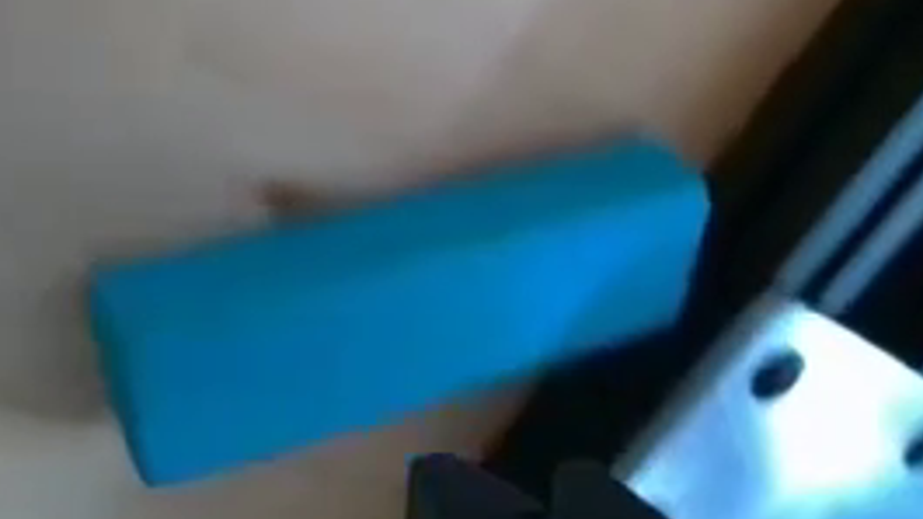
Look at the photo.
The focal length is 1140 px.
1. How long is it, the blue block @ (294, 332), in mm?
76mm
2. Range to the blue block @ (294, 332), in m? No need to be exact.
0.13m
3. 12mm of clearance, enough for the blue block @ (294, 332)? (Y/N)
N
